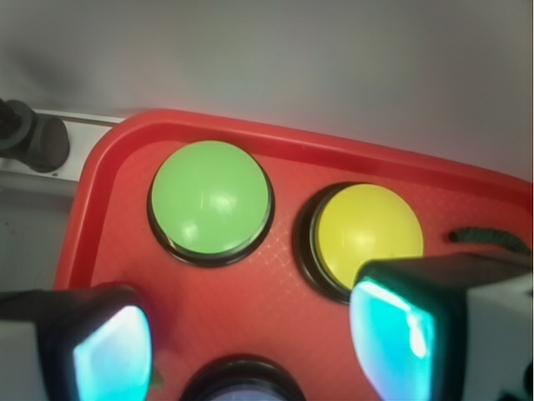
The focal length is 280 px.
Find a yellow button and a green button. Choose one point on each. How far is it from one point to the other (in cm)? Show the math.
Yellow button: pixel (367, 236), depth ≈ 16.6 cm
Green button: pixel (211, 199), depth ≈ 16.2 cm
Difference in the image plane ≈ 9.7 cm
Depth difference = 16.6 - 16.2 = 0.4 cm
Straight-line distance = √(difference in the image plane² + depth difference²) = √(9.7² + 0.4²) = 9.7 cm
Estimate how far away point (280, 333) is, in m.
0.182
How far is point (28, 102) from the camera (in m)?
0.196
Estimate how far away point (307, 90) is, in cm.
16.1
